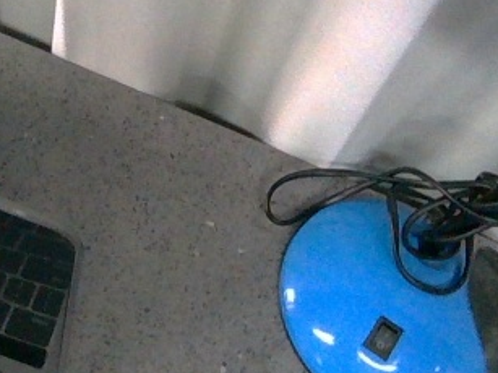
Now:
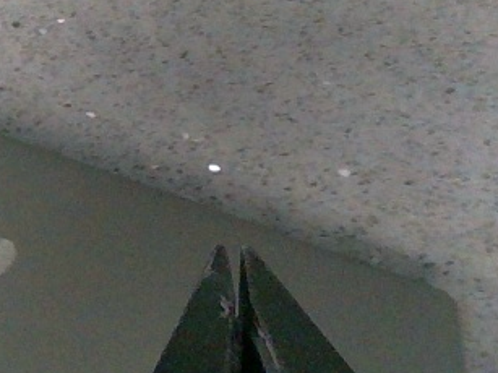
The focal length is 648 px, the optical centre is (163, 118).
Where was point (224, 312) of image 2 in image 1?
on the gripper
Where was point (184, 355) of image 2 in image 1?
on the gripper
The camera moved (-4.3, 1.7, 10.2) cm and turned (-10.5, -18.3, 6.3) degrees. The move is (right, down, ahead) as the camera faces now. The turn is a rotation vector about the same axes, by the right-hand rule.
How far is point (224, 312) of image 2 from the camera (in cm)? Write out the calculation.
Match in image 1: it moves with the camera, so can't triangulate
Depth ≈ 8.2 cm
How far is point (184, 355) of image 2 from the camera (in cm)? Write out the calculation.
Match in image 1: it moves with the camera, so can't triangulate
Depth ≈ 7.4 cm
